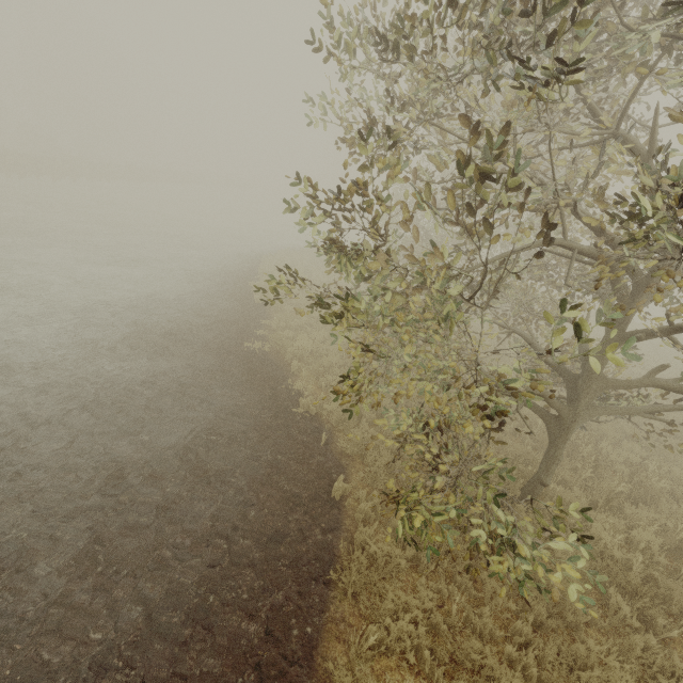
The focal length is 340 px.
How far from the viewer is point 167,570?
4.34m

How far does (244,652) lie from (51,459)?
13.7 ft

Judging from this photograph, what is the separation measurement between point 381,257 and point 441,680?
15.3 ft

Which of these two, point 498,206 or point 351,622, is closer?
point 498,206

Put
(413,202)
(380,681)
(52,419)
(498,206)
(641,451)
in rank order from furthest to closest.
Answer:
(413,202), (641,451), (52,419), (380,681), (498,206)

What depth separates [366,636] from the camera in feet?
13.1

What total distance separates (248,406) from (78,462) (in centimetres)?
305

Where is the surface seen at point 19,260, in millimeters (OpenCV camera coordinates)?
(-11439, -2864, 12141)

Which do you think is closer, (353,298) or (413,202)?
(353,298)

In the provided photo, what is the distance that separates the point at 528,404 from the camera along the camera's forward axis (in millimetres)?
2602

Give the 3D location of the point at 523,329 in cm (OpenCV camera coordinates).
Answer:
(440, -30, 825)

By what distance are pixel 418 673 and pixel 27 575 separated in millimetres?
4689

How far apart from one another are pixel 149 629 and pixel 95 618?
0.61m

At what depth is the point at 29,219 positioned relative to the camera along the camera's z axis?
55.2 ft

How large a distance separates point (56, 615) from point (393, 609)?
3760mm

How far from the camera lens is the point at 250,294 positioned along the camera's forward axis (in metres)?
13.9

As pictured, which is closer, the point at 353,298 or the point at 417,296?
the point at 417,296

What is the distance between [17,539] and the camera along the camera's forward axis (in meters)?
4.31

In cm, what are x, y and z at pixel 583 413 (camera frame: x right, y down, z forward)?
(385, 115, 544)

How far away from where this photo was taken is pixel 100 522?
4703mm

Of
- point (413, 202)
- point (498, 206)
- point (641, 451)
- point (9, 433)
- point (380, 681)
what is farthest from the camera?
point (413, 202)

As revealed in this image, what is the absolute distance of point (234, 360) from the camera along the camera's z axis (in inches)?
360

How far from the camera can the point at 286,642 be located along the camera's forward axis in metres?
3.93
